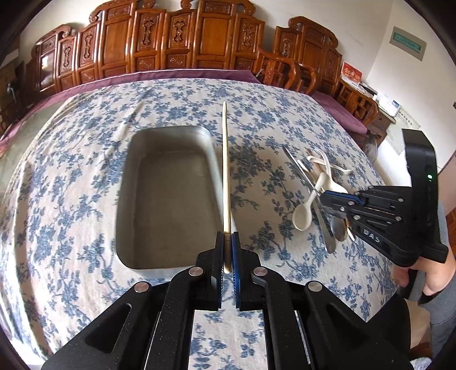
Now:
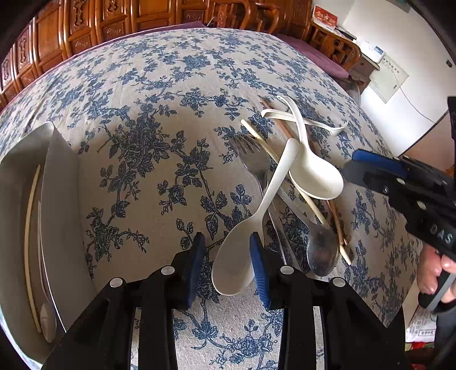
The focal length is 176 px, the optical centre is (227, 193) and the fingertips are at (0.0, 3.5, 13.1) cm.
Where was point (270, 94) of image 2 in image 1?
[311, 147]
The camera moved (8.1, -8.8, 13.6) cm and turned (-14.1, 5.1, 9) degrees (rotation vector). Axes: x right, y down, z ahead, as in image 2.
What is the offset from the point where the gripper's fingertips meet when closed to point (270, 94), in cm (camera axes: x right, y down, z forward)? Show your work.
Same point in image 1: (311, 147)
Lens distortion: too large to triangulate
Depth by eye: about 22.3 cm
Right of the camera: about 6.3 cm
Down from the camera: about -14.6 cm
Offset = (right, down, depth) - fingertips = (6.3, -14.6, 22.3) - (0.0, 3.5, 13.1) = (6.3, -18.1, 9.2) cm
Between the fingers? no
